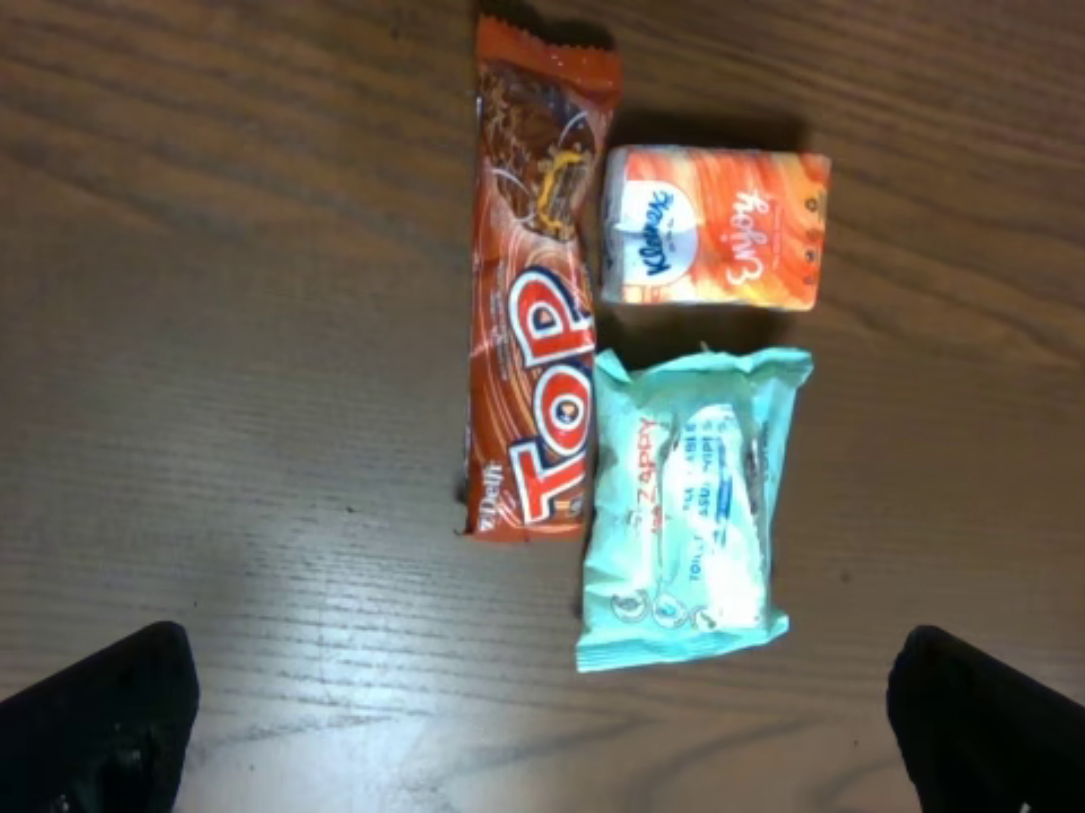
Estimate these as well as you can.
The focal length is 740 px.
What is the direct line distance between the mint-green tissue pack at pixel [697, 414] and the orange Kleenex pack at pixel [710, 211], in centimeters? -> 6.8 centimeters
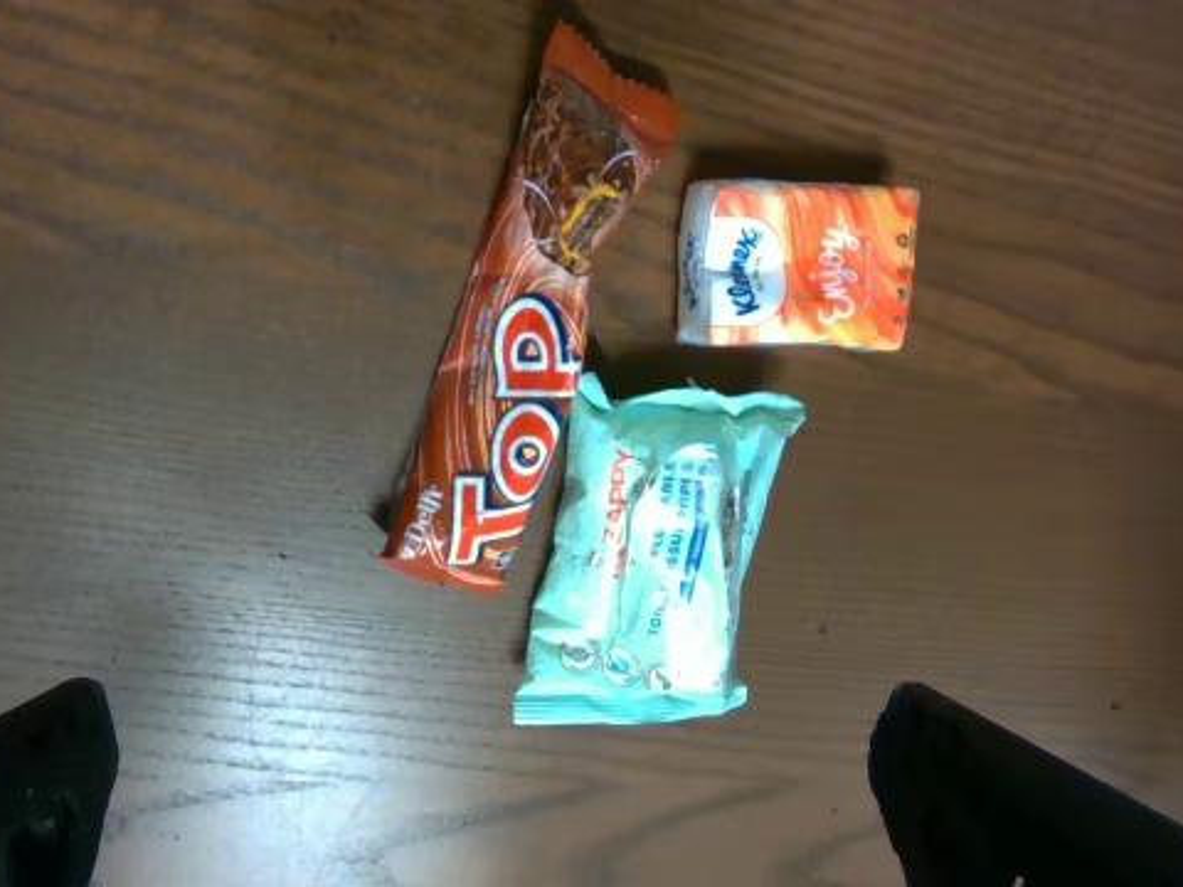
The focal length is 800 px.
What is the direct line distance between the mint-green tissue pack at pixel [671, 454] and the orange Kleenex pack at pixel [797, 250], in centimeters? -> 7.4 centimeters
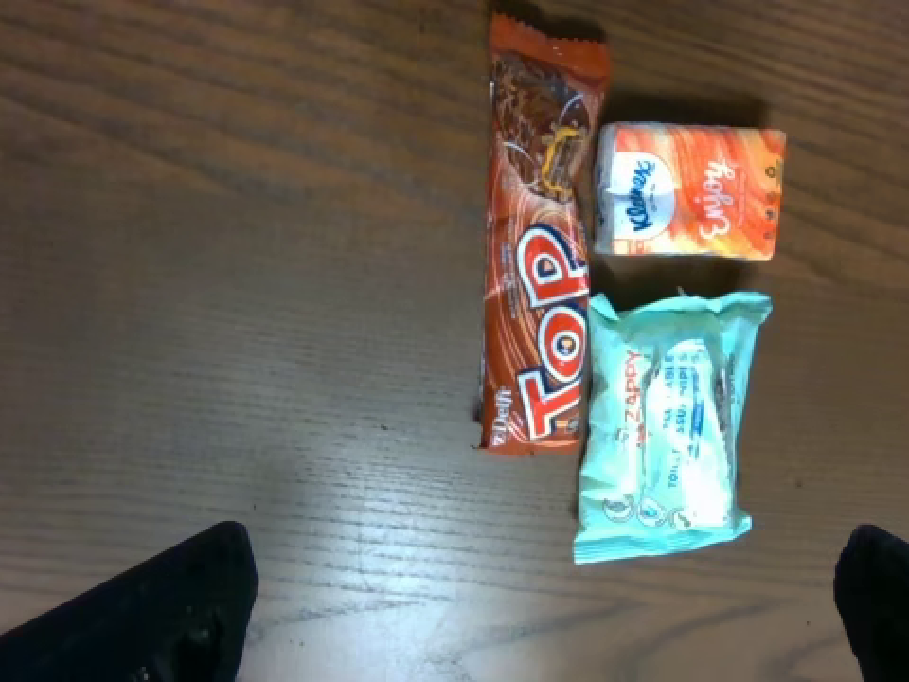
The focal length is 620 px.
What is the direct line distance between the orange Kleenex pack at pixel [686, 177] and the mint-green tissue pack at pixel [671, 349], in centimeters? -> 6.9 centimeters
